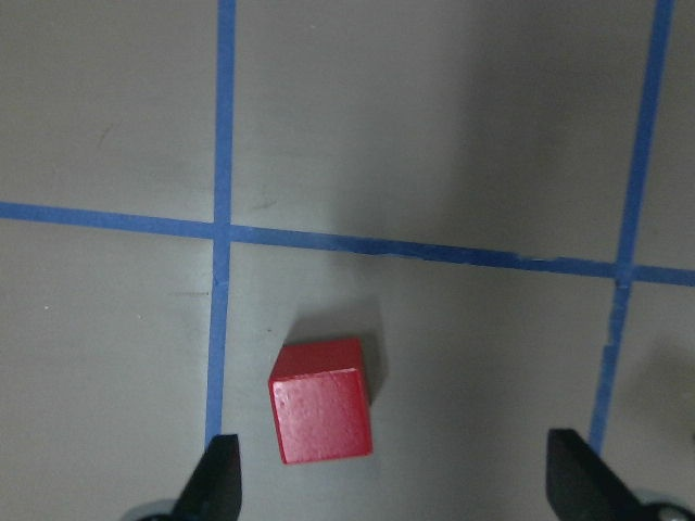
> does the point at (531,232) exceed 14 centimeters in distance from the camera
yep
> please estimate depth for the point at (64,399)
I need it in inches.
12.4 inches
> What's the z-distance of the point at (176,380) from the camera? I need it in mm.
312 millimeters
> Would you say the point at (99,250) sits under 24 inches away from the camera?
yep
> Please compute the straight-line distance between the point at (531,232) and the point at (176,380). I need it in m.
0.231 meters
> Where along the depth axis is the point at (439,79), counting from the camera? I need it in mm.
276 millimeters
